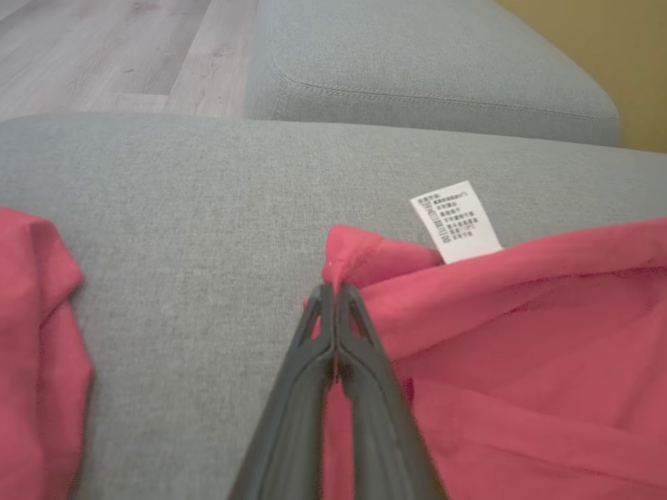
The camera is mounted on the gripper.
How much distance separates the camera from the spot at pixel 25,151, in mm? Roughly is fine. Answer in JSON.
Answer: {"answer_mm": 217}
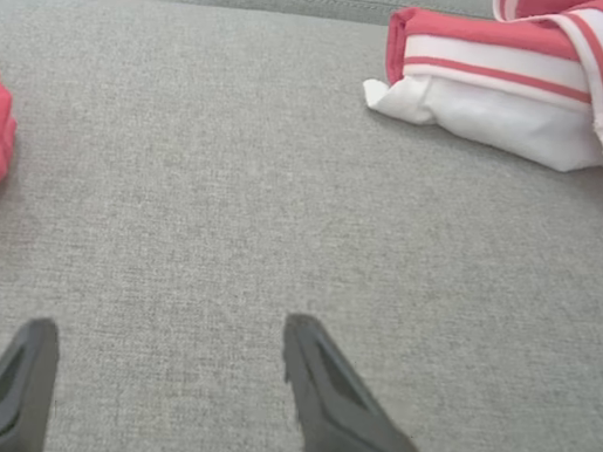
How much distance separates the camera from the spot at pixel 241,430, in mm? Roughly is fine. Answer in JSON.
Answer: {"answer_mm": 148}
